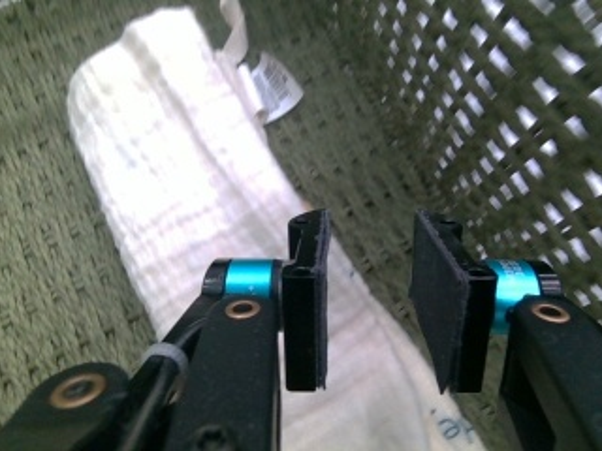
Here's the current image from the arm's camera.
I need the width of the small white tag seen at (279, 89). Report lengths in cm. approximately 1.9 centimeters
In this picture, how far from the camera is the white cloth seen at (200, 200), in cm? approximately 18.4 centimeters
